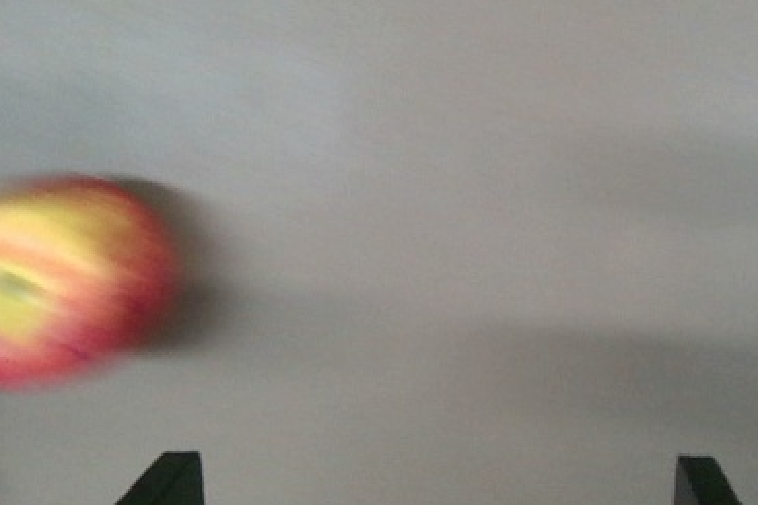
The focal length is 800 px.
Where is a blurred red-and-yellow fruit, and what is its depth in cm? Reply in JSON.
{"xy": [40, 283], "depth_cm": 25.2}
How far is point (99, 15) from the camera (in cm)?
30.6
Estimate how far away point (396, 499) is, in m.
0.32
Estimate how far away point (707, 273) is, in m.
0.31
